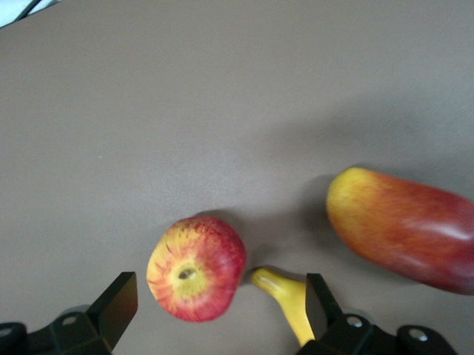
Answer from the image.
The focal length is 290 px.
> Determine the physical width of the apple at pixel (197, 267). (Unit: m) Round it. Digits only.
0.06
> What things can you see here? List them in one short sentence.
I can see a red and yellow apple, a yellow banana partly hidden by a gripper jaw, a red and yellow fruit that looks like a mango, and the black gripper jaws over a grey surface.
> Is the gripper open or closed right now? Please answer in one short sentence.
The gripper is open.
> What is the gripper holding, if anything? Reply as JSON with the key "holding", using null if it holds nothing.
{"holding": null}
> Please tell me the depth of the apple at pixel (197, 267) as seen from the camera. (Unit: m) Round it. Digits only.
0.19
